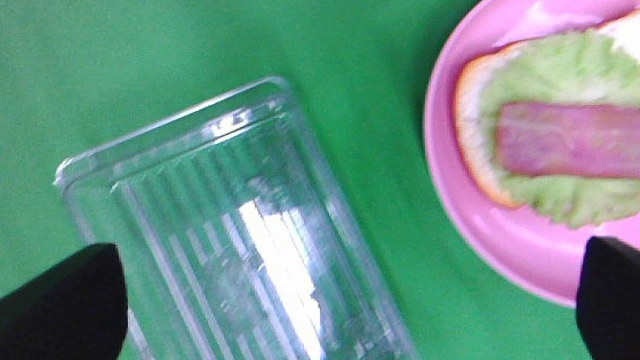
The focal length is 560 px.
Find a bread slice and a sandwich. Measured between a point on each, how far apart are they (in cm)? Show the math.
Bread slice: at (632, 31), depth ≈ 33.4 cm
Sandwich: at (564, 116), depth ≈ 32.7 cm
Gap across the image ≈ 6.5 cm
Depth gap = 33.4 − 32.7 = 0.7 cm
Straight-line distance = √(gap across the image² + depth gap²) = √(6.5² + 0.7²) = 6.5 cm
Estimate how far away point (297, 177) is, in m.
0.352
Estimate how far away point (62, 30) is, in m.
0.348
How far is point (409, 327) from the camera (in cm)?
35.5
